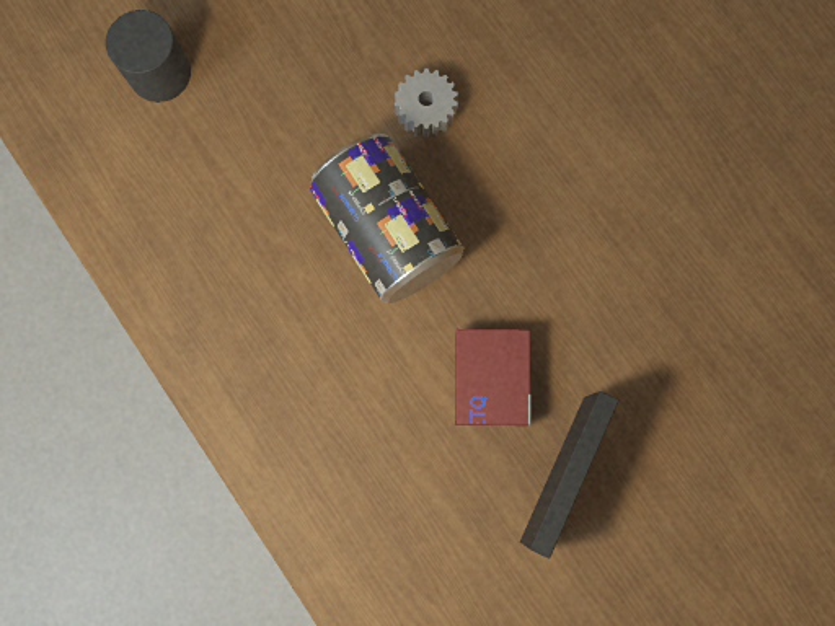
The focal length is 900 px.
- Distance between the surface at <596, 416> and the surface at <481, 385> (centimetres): 9.0 cm
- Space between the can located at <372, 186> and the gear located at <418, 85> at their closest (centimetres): 2.6 cm
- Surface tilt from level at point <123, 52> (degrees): 0 deg
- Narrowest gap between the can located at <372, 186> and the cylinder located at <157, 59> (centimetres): 14.3 cm
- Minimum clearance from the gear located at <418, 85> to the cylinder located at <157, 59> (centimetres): 17.1 cm
